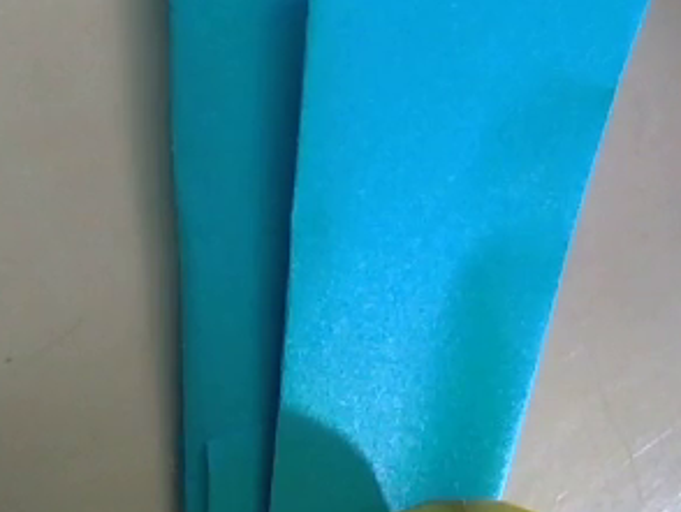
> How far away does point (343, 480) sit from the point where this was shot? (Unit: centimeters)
8.7cm.
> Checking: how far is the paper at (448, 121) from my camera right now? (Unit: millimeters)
91mm.
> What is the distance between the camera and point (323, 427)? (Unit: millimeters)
85mm.
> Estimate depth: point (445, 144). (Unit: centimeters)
9.2cm.
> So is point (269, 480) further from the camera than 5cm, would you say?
Yep.
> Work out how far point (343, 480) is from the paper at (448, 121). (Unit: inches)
1.4in.
